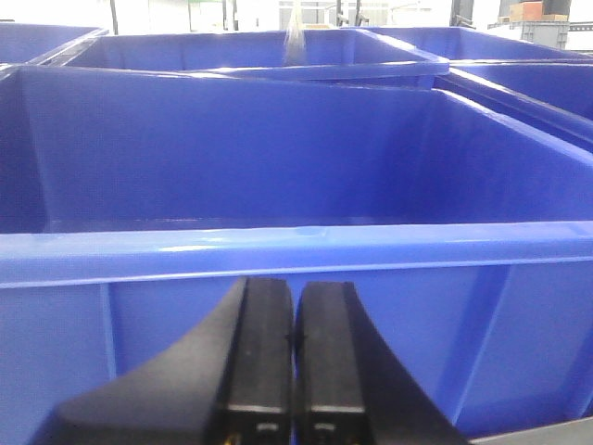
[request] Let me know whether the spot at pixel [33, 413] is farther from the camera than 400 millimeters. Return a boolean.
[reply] false
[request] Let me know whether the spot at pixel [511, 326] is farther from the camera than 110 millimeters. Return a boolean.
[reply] true
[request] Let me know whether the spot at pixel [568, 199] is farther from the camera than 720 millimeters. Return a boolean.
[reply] false
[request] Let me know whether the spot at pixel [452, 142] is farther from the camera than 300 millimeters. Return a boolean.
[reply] true
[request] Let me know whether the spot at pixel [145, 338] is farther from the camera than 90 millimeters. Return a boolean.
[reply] true
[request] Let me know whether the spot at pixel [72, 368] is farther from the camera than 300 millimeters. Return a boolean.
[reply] false
